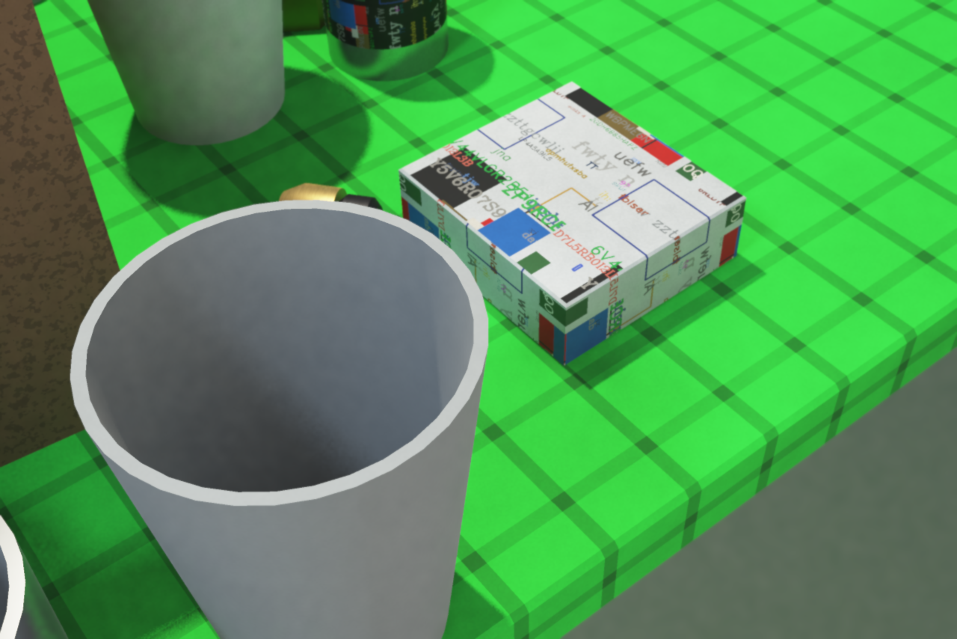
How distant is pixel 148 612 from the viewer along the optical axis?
325 millimetres

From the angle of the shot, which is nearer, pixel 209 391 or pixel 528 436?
pixel 209 391

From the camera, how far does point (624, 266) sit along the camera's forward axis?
37.3 cm

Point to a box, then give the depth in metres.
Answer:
[573, 218], 0.390 metres

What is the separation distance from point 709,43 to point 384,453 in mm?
266

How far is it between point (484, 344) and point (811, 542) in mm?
1067

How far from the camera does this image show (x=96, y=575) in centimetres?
33.4

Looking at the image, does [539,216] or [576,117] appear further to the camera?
[576,117]

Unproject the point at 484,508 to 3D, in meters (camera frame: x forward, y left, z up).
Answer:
(0.346, -0.002, -0.054)

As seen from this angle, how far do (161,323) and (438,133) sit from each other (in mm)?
213

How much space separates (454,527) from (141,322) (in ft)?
0.273

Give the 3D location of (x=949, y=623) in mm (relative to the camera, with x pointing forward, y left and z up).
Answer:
(1167, -451, -291)

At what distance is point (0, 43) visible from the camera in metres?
0.281

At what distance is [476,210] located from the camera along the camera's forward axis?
15.49 inches

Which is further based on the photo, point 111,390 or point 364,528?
point 111,390

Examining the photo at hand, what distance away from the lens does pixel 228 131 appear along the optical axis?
463 mm

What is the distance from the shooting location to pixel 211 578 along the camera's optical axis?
0.823 ft

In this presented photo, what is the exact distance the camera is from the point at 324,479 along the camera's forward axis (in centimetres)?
33.1
